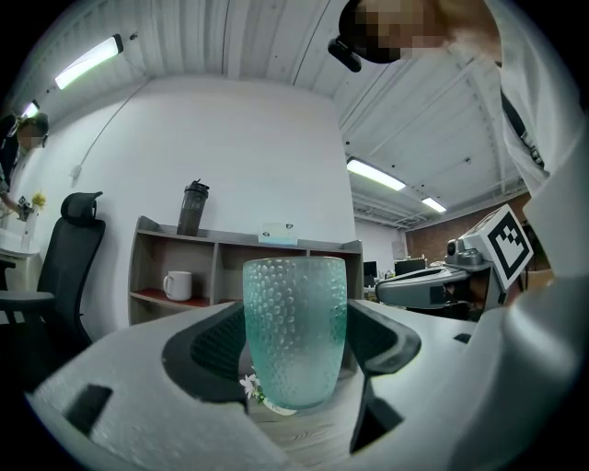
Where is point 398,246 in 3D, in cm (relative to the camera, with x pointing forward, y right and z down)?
(446.5, 382.4, 47.8)

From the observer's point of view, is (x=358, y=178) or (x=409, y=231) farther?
(x=409, y=231)

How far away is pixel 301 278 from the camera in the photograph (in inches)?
3.18

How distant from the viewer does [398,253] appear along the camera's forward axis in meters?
4.376

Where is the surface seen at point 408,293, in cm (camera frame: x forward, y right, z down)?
(12.0, 12.2, 6.5)

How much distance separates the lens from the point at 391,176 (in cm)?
172.4

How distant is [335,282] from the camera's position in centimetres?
9.0

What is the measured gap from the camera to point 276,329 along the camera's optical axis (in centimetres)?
7.8

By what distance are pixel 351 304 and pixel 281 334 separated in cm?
5.8

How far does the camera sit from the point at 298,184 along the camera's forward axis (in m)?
0.695

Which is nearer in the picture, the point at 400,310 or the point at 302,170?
the point at 400,310

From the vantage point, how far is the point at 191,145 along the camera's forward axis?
1.802 ft

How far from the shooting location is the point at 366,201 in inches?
120.37

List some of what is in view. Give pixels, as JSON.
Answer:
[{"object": "pale green dimpled glass cup", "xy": [295, 330]}]

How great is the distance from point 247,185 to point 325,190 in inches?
16.23

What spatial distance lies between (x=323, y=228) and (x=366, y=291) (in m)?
2.986

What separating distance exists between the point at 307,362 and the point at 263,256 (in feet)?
1.664

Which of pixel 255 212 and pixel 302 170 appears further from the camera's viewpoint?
pixel 302 170
